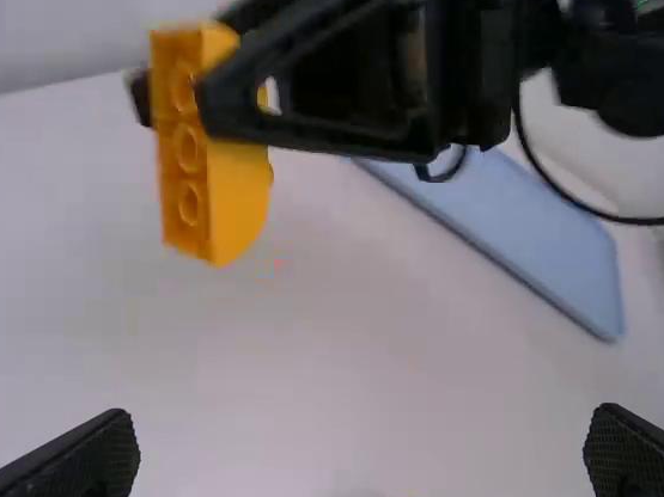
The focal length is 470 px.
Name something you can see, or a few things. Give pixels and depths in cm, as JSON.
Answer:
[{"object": "yellow block", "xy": [232, 200], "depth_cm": 13.9}]

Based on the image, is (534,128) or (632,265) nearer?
(632,265)

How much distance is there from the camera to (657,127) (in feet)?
0.667

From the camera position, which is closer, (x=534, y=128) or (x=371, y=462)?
(x=371, y=462)

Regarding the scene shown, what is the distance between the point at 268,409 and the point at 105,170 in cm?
20.5

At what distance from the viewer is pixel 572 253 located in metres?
0.569

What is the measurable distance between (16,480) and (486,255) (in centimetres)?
47.2

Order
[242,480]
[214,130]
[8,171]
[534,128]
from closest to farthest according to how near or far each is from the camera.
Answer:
[214,130]
[242,480]
[8,171]
[534,128]

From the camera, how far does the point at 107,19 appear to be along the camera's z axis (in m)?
0.406

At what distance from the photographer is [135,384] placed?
24.7cm

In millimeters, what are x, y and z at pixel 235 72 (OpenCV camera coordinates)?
(-24, -44, 119)

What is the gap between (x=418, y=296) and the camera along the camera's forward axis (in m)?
0.392

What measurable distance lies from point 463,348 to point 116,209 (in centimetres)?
27.8

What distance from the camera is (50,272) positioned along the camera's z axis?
270 millimetres

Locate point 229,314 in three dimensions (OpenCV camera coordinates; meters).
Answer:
(-0.065, 0.042, 0.300)

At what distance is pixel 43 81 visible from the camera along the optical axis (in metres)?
0.391

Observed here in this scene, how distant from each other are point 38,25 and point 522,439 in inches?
18.56

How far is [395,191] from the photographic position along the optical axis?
0.493 m
